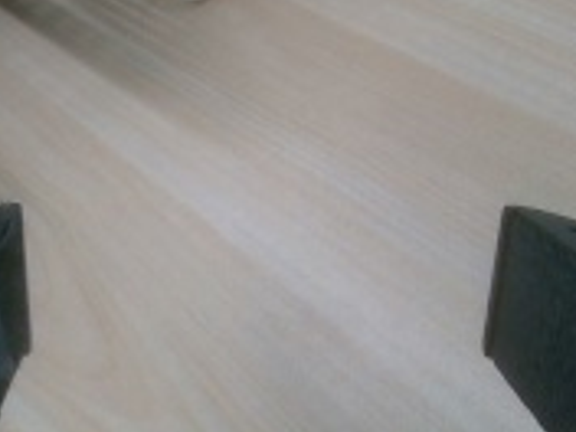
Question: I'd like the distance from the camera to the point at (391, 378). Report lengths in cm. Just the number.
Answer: 16.5

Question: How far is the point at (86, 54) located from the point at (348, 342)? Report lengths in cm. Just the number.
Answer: 14.6

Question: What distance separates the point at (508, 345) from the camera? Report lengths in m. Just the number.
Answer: 0.100

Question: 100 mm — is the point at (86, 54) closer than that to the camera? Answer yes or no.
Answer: No

